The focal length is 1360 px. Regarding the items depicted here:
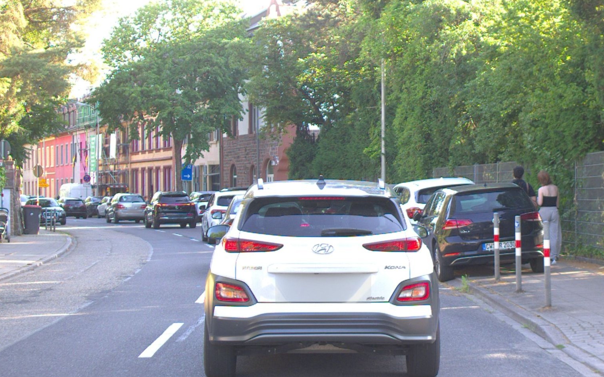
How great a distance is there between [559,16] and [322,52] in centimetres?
3646

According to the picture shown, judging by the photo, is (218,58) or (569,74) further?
(218,58)

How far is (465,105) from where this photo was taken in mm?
36142

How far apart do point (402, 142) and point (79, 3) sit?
17.3 meters

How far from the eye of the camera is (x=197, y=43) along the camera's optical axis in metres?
71.9

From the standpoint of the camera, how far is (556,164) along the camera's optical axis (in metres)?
26.4

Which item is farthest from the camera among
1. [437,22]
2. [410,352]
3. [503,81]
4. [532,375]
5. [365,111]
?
[365,111]

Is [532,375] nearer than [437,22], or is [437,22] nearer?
[532,375]

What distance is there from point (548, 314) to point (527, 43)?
11.9 metres

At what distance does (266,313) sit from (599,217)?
600 inches

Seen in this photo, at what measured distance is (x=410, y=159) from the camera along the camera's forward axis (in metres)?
44.6

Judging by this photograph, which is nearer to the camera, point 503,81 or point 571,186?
point 571,186

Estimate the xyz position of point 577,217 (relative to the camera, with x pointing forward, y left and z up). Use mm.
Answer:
(25407, -5166, -536)

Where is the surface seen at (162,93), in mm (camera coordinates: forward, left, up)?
(70936, 7250, 4883)

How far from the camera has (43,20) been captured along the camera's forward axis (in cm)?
5590

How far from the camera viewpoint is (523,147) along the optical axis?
31.5 meters

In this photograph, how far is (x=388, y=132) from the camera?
4689 centimetres

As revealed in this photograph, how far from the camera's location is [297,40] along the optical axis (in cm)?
5880

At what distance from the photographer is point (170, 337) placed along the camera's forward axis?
551 inches

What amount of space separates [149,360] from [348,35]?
39.1m

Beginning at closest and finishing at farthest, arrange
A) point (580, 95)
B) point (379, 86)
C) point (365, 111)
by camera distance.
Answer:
1. point (580, 95)
2. point (379, 86)
3. point (365, 111)

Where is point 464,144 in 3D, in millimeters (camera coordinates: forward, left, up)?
(35581, -4256, 1137)

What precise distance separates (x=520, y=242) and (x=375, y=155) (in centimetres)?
3038
